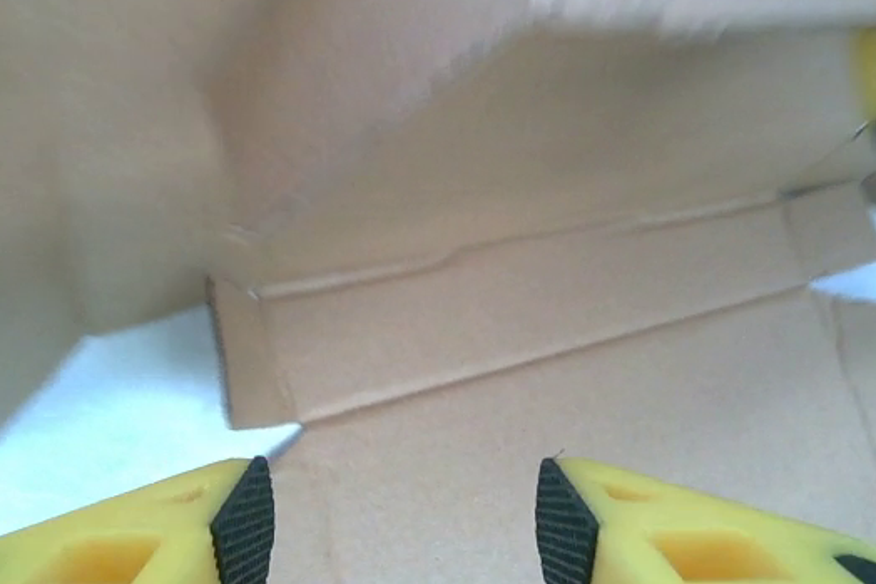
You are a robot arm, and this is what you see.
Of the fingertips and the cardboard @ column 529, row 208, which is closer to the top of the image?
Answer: The cardboard @ column 529, row 208.
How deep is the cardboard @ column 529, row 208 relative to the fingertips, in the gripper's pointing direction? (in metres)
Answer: About 0.164 m.
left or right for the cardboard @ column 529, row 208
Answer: Right.
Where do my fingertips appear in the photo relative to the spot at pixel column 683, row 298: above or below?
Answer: Below.
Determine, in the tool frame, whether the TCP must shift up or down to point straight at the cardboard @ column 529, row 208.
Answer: Down.
